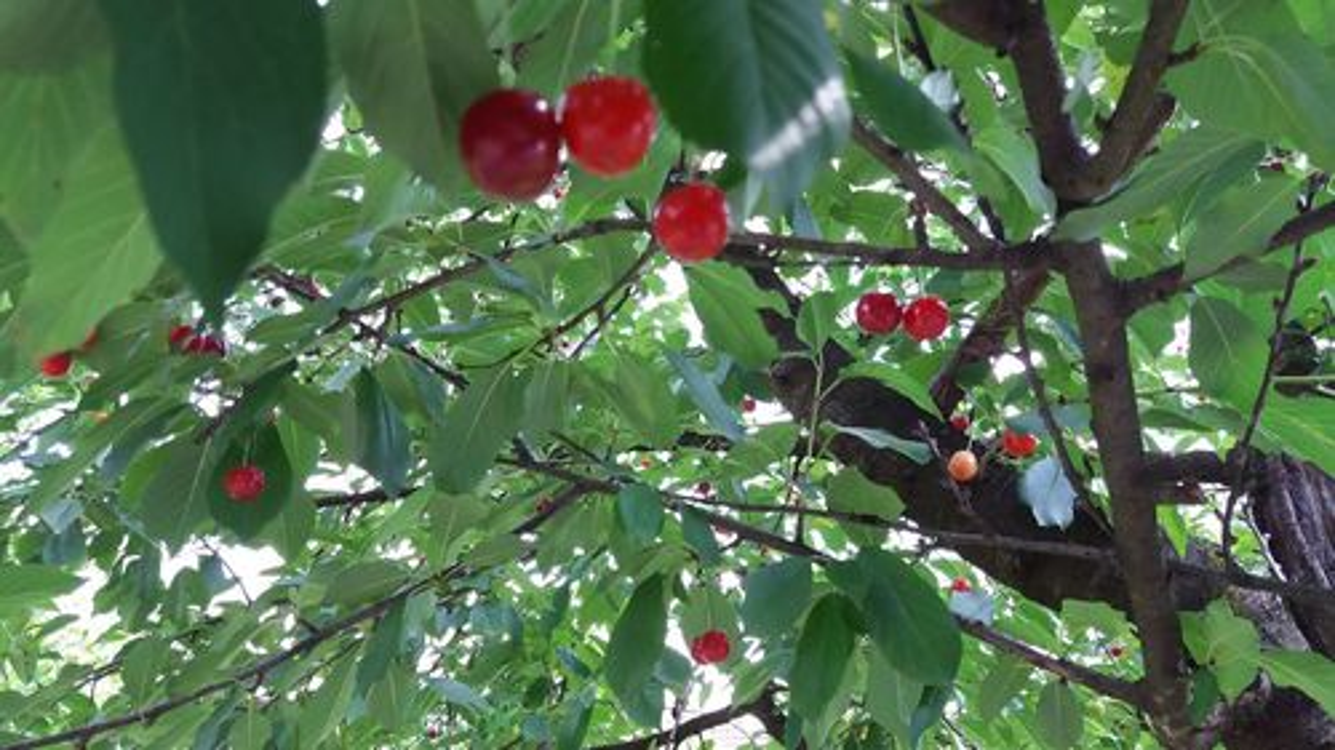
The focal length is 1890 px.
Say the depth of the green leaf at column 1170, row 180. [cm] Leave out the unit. 96.5
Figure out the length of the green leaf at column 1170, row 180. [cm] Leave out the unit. 11.5
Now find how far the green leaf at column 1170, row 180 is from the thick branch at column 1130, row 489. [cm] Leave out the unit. 29.2
